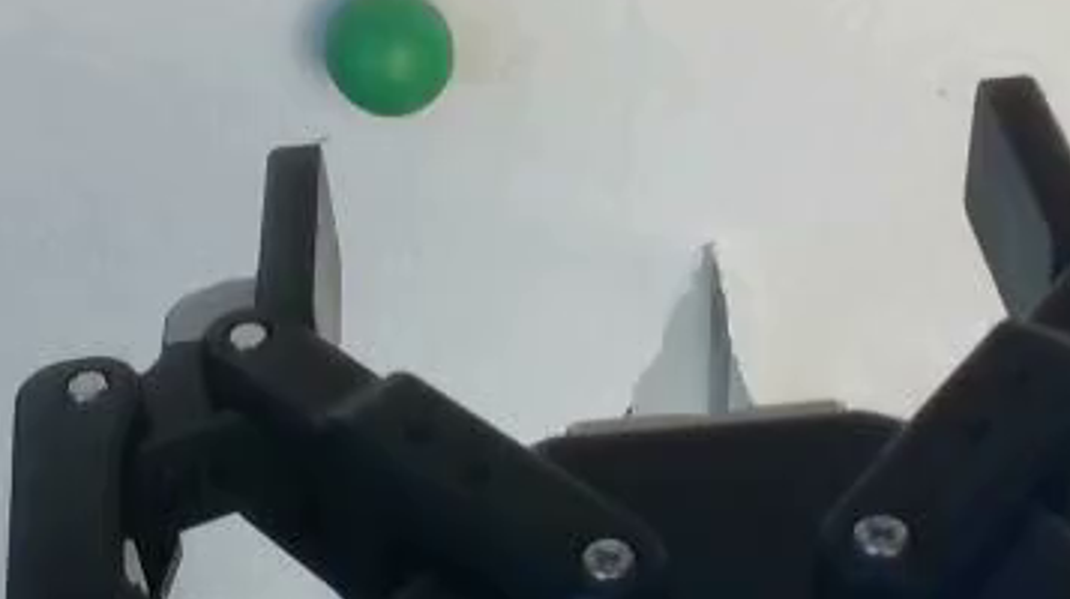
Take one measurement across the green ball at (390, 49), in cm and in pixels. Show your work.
Actual size ≈ 4.2 cm
Endpoints: (325, 49), (451, 49)
Size in the image = 451 - 325 = 126 px
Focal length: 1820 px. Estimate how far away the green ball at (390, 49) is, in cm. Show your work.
Depth = focal length × actual size / size in the image = 1820 × 4.2 / 126 = 60.7 cm
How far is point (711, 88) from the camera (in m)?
0.65
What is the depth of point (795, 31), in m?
0.63
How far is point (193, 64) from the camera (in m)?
0.65
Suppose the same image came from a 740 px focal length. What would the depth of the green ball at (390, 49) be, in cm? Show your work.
Depth = focal length × actual size / size in the image = 740 × 4.2 / 126 = 24.7 cm
